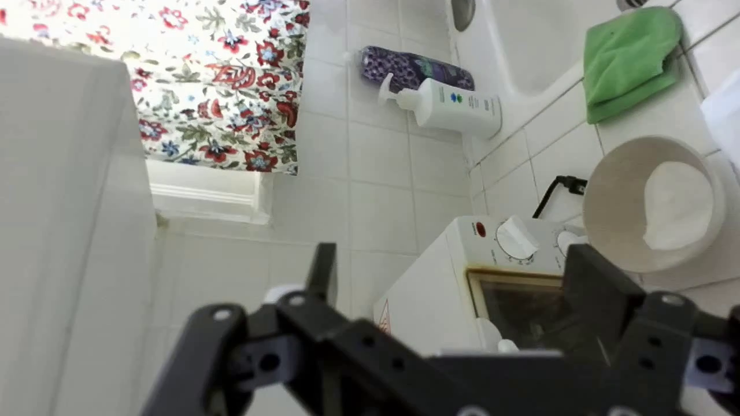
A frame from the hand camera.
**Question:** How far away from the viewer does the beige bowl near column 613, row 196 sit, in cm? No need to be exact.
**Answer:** 43 centimeters or so.

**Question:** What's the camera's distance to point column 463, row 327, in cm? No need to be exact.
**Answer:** It's roughly 37 centimeters from the lens.

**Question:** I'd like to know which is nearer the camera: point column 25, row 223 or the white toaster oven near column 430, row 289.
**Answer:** The closer one is point column 25, row 223.

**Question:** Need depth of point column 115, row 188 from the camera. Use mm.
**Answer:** Its depth is about 269 millimeters.

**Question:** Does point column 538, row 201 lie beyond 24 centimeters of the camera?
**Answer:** Yep

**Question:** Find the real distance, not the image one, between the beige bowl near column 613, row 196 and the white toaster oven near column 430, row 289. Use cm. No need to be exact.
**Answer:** The distance is about 21 centimeters.

